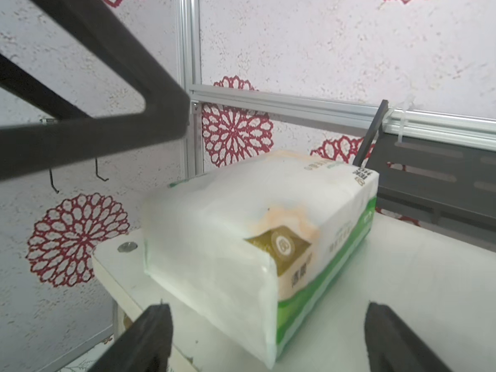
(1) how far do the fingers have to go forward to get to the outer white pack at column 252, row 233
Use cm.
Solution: 3.4
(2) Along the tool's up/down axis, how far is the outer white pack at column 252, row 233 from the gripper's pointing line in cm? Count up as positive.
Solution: +0.8
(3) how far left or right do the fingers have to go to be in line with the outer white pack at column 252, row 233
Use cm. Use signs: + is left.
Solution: +0.7
